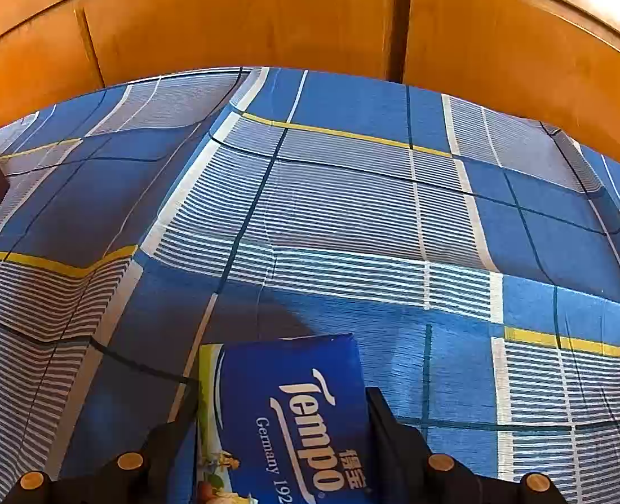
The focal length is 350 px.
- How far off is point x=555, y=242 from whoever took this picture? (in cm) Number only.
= 18.9
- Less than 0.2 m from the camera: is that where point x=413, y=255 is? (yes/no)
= yes
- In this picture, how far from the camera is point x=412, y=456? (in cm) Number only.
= 7.3
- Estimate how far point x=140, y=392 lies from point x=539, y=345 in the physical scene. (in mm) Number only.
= 179
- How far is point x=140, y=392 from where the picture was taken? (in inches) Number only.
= 4.5
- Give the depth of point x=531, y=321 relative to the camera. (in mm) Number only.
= 146
